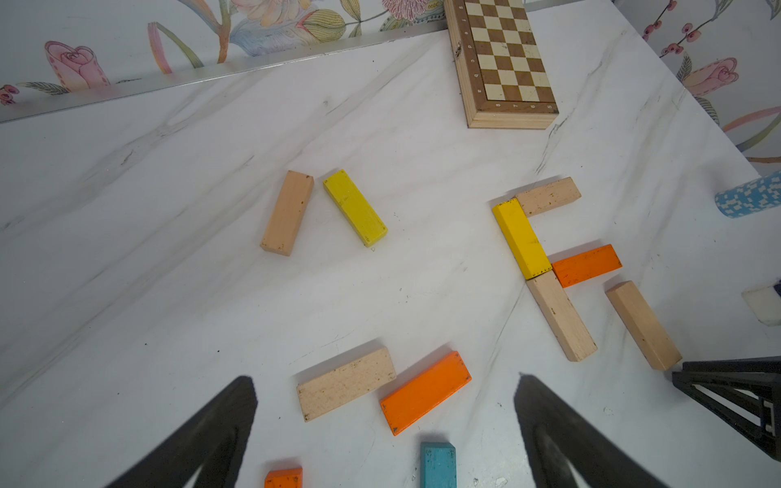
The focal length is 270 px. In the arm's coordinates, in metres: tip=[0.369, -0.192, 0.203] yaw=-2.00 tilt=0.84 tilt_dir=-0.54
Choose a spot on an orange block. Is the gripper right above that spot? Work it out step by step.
Orange block: at (413, 400)
Spot straight below the gripper: (364, 366)
Offset right in the image ≈ 0.046 m
Offset up in the image ≈ -0.028 m
Image right, in the arm's axes = (cos(yaw), sin(yaw)) = (cos(-2.00), sin(-2.00)) = (-0.416, -0.909)
Image up, in the arm's axes = (-sin(yaw), cos(yaw)) = (0.909, -0.416)
Move = offset right · image right + offset up · image up = 0.046 · (-0.416, -0.909) + (-0.028) · (0.909, -0.416) = (-0.045, -0.030) m
Target = tip + move = (0.369, -0.192) + (-0.045, -0.030) = (0.324, -0.222) m
Distance to move = √((-0.045)² + (-0.030)²) = 0.054 m
Lined up (within 0.02 m)? 0.054 ≥ 0.02, so no
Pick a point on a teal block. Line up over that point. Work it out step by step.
Teal block: at (437, 453)
Spot straight below the gripper: (364, 366)
Offset right in the image ≈ 0.066 m
Offset up in the image ≈ -0.068 m
Image right, in the arm's axes = (cos(yaw), sin(yaw)) = (cos(-2.00), sin(-2.00)) = (-0.416, -0.909)
Image up, in the arm's axes = (-sin(yaw), cos(yaw)) = (0.909, -0.416)
Move = offset right · image right + offset up · image up = 0.066 · (-0.416, -0.909) + (-0.068) · (0.909, -0.416) = (-0.089, -0.032) m
Target = tip + move = (0.369, -0.192) + (-0.089, -0.032) = (0.280, -0.224) m
Distance to move = √((-0.089)² + (-0.032)²) = 0.095 m
Already lined up (within 0.02 m)? 0.095 ≥ 0.02, so no
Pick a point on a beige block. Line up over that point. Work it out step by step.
Beige block: at (356, 378)
Spot straight below the gripper: (364, 366)
Offset right in the image ≈ -0.008 m
Offset up in the image ≈ -0.010 m
Image right, in the arm's axes = (cos(yaw), sin(yaw)) = (cos(-2.00), sin(-2.00)) = (-0.416, -0.909)
Image up, in the arm's axes = (-sin(yaw), cos(yaw)) = (0.909, -0.416)
Move = offset right · image right + offset up · image up = -0.008 · (-0.416, -0.909) + (-0.010) · (0.909, -0.416) = (-0.006, 0.011) m
Target = tip + move = (0.369, -0.192) + (-0.006, 0.011) = (0.363, -0.181) m
Distance to move = √((-0.006)² + 0.011²) = 0.013 m
Already lined up (within 0.02 m)? 0.013 < 0.02, so yes
